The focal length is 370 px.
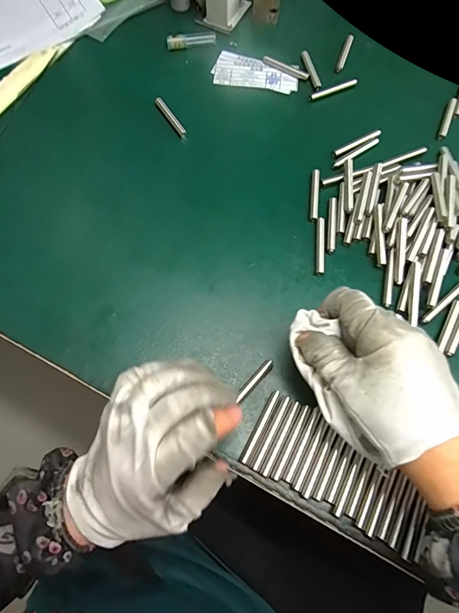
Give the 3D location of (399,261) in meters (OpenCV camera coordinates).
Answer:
(0.149, -0.040, 0.327)

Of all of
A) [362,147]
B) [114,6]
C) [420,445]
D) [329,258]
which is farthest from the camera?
[114,6]

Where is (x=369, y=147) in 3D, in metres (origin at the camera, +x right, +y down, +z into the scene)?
(0.144, -0.164, 0.383)

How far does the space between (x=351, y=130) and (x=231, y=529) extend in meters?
0.510

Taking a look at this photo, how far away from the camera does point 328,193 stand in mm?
363

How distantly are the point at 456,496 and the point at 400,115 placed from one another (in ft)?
1.234

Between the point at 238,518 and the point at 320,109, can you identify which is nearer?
the point at 320,109

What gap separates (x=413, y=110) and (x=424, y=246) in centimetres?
17.6

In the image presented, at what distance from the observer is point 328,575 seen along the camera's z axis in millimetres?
440

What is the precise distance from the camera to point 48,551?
238mm

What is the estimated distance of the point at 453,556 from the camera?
17.9 cm

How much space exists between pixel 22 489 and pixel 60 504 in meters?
0.027

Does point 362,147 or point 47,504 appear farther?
point 362,147

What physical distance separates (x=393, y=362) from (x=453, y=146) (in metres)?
0.299

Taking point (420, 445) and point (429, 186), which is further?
point (429, 186)

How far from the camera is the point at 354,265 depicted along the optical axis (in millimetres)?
336

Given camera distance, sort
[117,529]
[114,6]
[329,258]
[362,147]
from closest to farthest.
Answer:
[117,529] < [329,258] < [362,147] < [114,6]

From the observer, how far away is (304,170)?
374 mm

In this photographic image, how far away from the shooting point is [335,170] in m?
0.373

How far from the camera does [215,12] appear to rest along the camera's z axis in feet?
1.481

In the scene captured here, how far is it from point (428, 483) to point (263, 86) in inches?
16.54

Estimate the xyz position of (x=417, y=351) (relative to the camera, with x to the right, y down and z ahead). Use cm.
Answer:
(10.9, 2.6, 21.6)

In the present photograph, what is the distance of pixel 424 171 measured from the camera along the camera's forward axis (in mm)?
360
